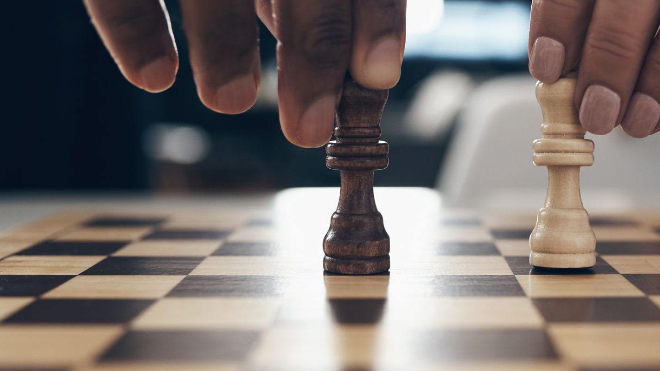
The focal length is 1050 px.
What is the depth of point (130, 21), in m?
0.309
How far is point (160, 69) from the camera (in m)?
0.320
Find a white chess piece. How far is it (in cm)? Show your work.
Position in the image: (563, 180)
Edge pixels: (559, 79), (565, 266)
Apparent size = √((565 − 559)² + (266 − 79)²) = 187 px
Physical size ≈ 6.4 cm
Distance = focal length × physical size ÷ apparent size = 1050 × 6.4 ÷ 187 = 35.9 cm
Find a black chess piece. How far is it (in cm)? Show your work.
Position in the image: (357, 183)
Edge pixels: (355, 272), (357, 83)
Apparent size = √((357 − 355)² + (272 − 83)²) = 189 px
Physical size ≈ 6.3 cm
Distance = focal length × physical size ÷ apparent size = 1050 × 6.3 ÷ 189 = 35.0 cm
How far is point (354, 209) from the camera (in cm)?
35.5
